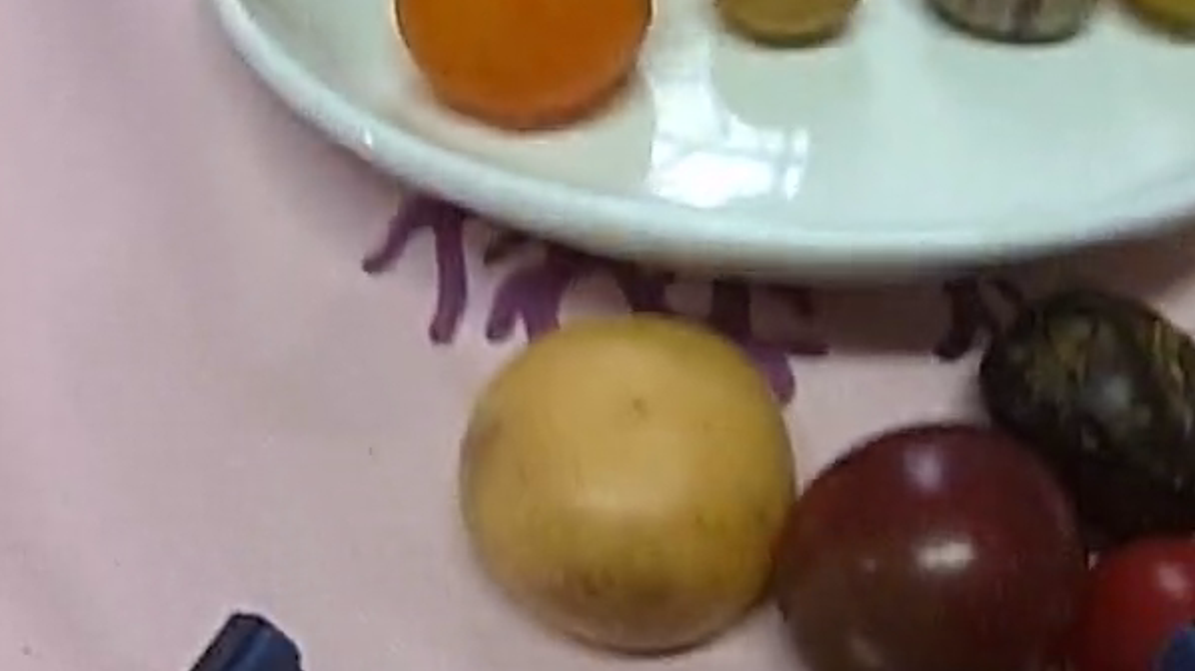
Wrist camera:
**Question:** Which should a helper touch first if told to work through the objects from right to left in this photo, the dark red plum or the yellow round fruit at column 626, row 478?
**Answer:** the dark red plum

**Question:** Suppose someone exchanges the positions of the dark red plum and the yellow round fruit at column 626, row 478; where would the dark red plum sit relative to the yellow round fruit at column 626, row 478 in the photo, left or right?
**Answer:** left

